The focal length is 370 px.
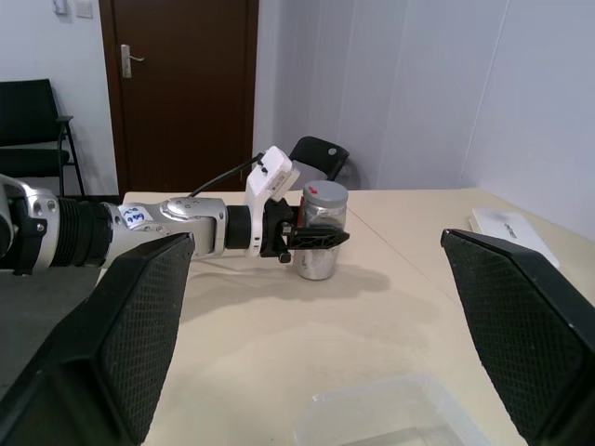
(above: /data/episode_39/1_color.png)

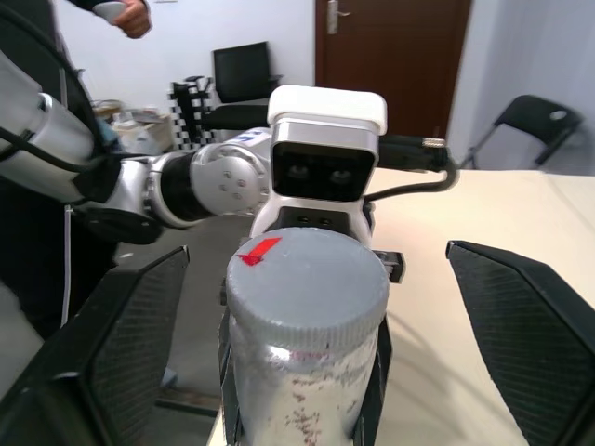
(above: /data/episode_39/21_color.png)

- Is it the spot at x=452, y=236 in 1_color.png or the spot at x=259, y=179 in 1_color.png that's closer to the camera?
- The spot at x=452, y=236 in 1_color.png
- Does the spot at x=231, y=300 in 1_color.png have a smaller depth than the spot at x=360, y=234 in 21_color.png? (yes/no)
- No
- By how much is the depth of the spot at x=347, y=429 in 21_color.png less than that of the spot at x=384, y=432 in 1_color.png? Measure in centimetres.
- 16.7 cm
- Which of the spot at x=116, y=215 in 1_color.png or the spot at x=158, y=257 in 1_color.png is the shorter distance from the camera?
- The spot at x=158, y=257 in 1_color.png
